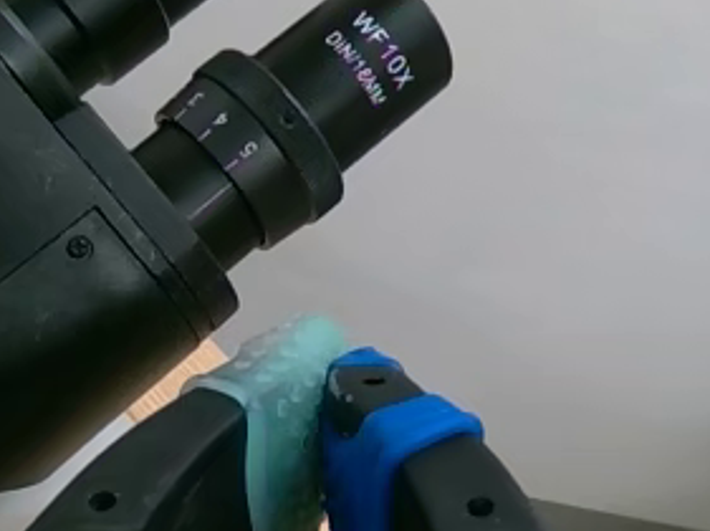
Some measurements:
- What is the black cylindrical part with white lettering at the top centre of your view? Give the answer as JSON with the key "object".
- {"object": "eyepiece"}
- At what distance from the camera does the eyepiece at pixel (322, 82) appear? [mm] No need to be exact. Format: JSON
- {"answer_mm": 185}
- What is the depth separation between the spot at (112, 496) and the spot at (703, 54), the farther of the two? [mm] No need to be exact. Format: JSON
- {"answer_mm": 974}
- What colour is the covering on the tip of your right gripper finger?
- The covering on your right finger is blue.
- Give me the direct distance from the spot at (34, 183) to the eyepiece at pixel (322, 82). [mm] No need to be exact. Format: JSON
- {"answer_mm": 55}
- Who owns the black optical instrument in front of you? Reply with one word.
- Unknown
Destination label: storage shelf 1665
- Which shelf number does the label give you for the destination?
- The label gives shelf number 1665.
